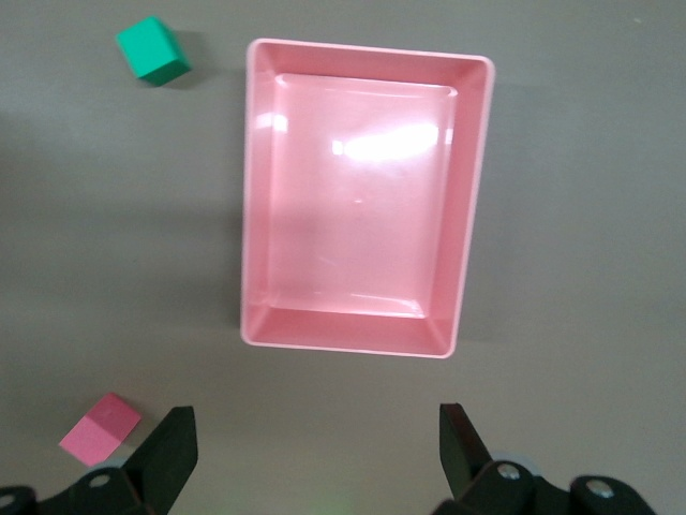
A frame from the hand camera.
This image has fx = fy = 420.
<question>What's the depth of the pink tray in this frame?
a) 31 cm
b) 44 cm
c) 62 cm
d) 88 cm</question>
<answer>b</answer>
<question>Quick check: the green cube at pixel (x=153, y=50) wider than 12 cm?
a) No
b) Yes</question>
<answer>a</answer>
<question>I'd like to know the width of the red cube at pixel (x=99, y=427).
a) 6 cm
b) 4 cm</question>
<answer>a</answer>
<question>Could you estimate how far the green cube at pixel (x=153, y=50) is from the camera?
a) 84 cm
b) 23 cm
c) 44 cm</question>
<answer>c</answer>
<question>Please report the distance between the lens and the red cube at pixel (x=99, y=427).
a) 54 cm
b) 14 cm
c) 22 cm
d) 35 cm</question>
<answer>a</answer>
